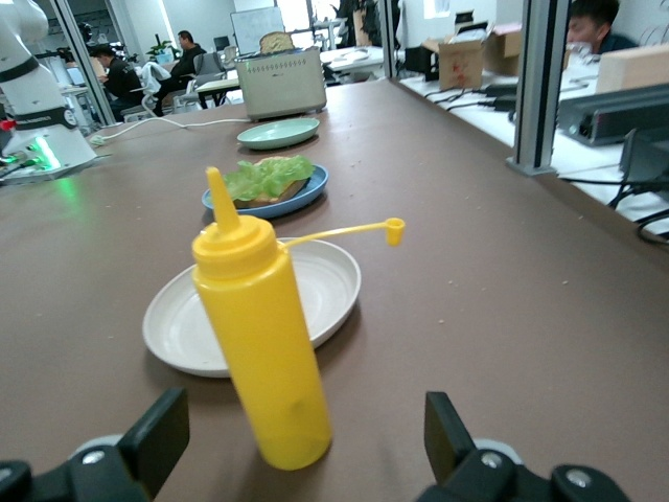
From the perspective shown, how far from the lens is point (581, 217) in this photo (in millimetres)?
456

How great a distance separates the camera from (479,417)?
0.254 m

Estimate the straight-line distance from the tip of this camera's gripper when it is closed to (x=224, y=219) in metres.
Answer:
0.086

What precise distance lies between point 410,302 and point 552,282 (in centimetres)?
12.9

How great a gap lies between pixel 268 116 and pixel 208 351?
1.017 m

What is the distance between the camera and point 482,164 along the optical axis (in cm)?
64.5

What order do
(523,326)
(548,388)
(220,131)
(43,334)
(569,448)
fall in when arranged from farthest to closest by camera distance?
(220,131) > (43,334) > (523,326) > (548,388) > (569,448)

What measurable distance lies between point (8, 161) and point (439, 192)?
1.033m

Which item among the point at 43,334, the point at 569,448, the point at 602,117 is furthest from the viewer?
the point at 602,117

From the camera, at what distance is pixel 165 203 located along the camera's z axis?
701mm

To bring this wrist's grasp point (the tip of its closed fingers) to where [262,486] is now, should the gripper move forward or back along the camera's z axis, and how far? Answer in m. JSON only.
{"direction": "forward", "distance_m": 0.070}

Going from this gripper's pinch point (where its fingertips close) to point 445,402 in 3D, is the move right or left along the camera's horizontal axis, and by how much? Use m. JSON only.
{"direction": "right", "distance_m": 0.047}

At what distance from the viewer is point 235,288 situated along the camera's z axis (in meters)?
0.175

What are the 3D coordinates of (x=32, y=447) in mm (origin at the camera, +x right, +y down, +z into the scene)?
(-215, 137, 283)

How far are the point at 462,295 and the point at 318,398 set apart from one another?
187 millimetres

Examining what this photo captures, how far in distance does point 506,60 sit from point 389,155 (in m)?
0.815

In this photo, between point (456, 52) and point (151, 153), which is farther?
point (456, 52)

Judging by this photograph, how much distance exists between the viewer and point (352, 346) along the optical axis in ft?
1.068

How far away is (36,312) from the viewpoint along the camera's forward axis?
446 millimetres

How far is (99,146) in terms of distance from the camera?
1263 millimetres

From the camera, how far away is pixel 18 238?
2.150 feet

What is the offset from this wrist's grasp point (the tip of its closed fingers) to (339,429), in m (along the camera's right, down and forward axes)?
(0.012, 0.055, 0.097)

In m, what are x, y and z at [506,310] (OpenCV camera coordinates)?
(0.142, 0.048, 0.338)

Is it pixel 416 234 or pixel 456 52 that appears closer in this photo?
pixel 416 234

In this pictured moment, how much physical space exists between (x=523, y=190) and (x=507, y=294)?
24.1 cm

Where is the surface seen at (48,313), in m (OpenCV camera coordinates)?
(-0.317, 0.066, 0.440)
